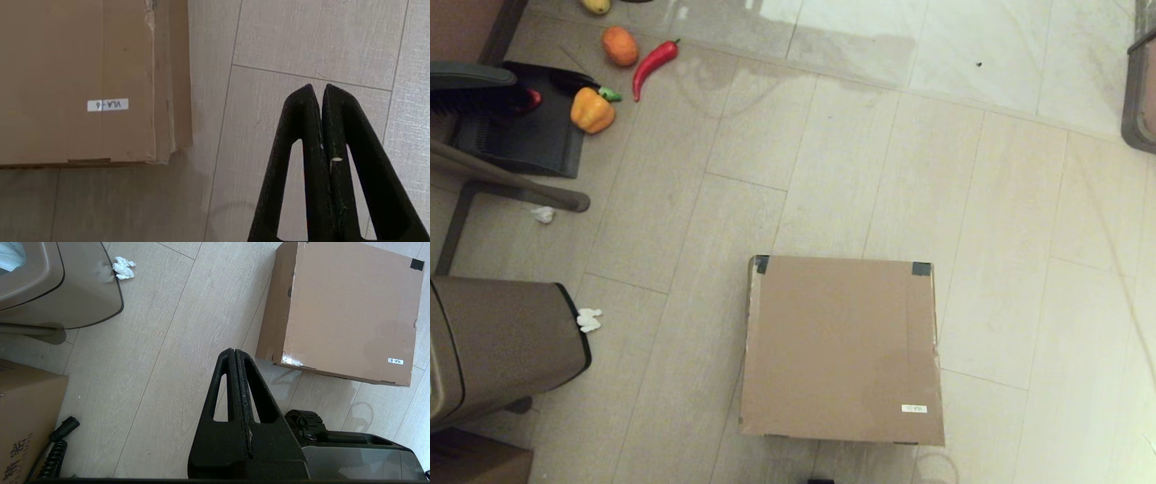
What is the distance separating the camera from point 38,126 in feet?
1.56

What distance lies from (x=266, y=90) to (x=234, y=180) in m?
0.12

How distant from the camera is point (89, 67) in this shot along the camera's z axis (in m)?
0.47

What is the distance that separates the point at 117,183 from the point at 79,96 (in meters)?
0.18

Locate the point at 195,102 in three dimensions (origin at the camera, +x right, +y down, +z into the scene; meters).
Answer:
(-0.025, -0.025, 0.598)

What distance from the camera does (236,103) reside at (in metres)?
0.59

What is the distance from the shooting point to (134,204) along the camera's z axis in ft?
2.03

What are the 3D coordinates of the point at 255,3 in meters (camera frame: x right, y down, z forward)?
(0.052, -0.149, 0.572)

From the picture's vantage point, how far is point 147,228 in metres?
0.62

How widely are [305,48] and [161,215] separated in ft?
0.95

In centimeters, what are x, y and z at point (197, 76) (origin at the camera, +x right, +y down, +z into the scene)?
(-2.1, -5.9, 59.5)

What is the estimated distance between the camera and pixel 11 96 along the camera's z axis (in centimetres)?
48.2

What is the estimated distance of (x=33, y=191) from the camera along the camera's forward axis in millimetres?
642

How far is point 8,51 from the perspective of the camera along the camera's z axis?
1.586 feet

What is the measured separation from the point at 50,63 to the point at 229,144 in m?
0.23

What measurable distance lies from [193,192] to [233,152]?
75mm

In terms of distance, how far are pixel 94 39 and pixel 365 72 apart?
0.32 metres

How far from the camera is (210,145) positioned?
597 millimetres
